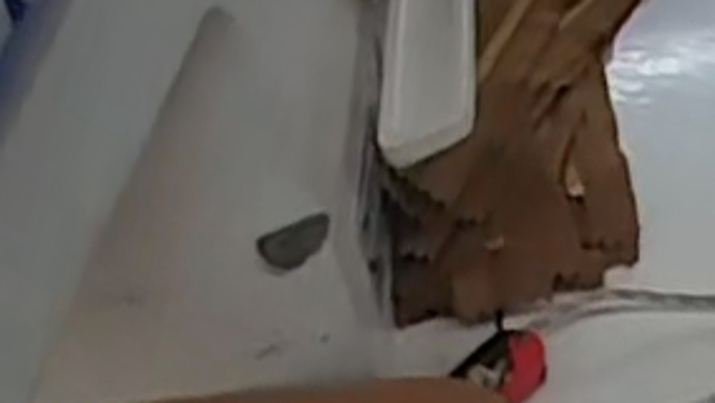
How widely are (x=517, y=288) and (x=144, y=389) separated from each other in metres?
0.106

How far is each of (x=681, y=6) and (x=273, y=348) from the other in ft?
0.744

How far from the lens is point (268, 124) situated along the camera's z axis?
1.107 ft

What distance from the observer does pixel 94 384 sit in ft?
1.150

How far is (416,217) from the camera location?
418mm

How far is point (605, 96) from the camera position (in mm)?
465

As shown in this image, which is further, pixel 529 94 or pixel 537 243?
pixel 529 94

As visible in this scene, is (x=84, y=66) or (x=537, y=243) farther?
(x=537, y=243)

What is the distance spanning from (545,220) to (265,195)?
0.334ft

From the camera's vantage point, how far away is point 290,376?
355 mm

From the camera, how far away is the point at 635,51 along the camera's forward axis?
47.9cm

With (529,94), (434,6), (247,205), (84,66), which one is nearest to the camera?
(84,66)

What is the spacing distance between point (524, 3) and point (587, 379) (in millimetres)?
147

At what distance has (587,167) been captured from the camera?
1.381 feet

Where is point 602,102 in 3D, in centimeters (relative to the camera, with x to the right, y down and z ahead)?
(7.7, -3.1, 46.3)

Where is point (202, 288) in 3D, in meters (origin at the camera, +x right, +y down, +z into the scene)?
(-0.035, 0.020, 0.337)

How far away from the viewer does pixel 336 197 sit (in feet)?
1.225

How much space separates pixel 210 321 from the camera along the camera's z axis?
34.3 cm

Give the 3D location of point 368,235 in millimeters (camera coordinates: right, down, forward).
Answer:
(3, 9, 392)

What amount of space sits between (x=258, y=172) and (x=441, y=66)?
0.066 meters

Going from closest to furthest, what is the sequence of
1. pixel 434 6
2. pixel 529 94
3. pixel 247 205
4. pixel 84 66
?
pixel 84 66
pixel 247 205
pixel 434 6
pixel 529 94

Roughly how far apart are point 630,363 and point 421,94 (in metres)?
0.089
